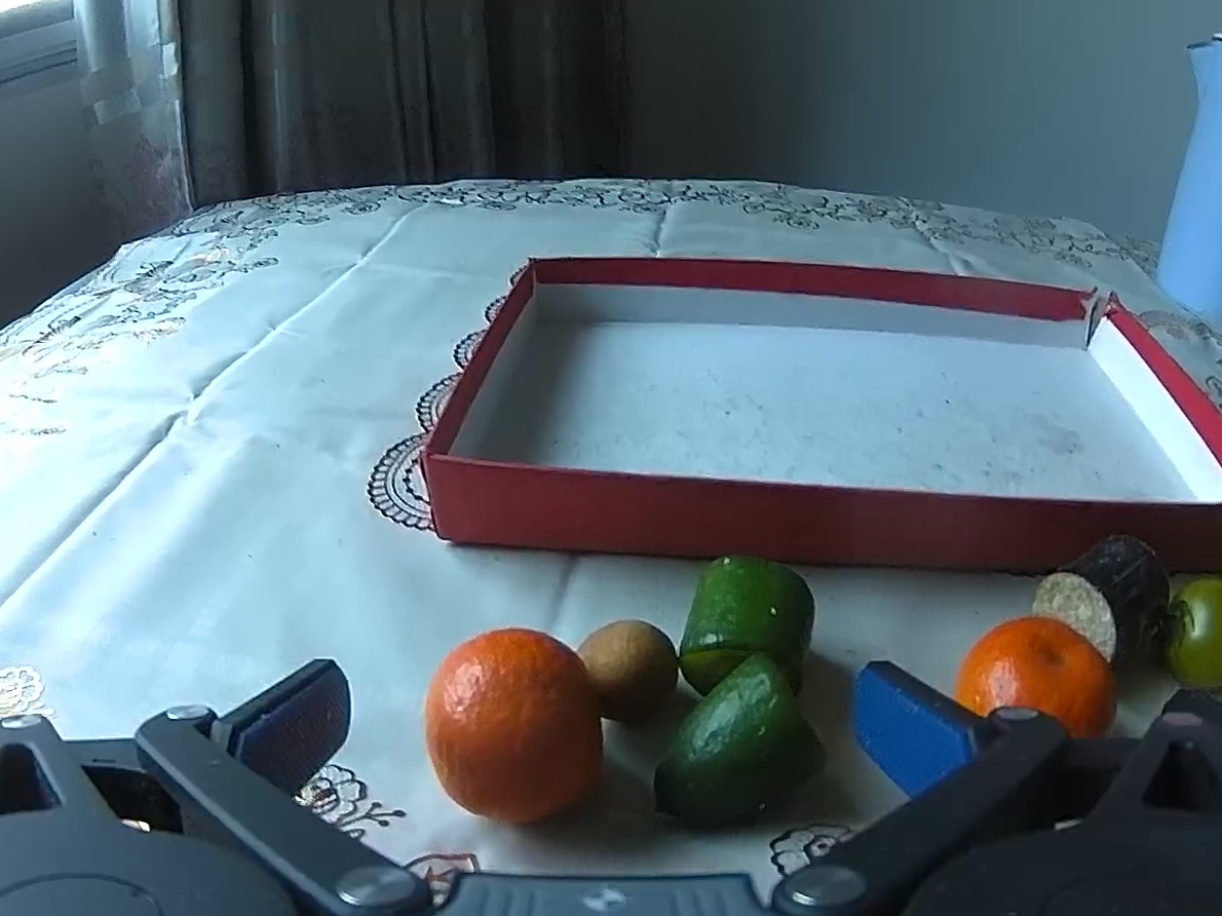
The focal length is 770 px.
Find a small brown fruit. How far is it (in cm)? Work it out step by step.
Pixel: (626, 670)
Opposite edges: (615, 621), (653, 716)
Span in the image = sqrt((653 - 615)^2 + (716 - 621)^2) = 102 px
True span ≈ 2.5 cm
Distance = focal length * true span / span in the image = 770 * 2.5 / 102 = 18.9 cm
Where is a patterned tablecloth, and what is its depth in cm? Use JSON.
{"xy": [140, 486], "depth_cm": 27.8}
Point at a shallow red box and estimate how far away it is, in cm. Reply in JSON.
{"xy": [837, 519], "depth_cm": 22.0}
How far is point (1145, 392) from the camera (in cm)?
30.7
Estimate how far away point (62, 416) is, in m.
0.330
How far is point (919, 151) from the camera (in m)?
1.095
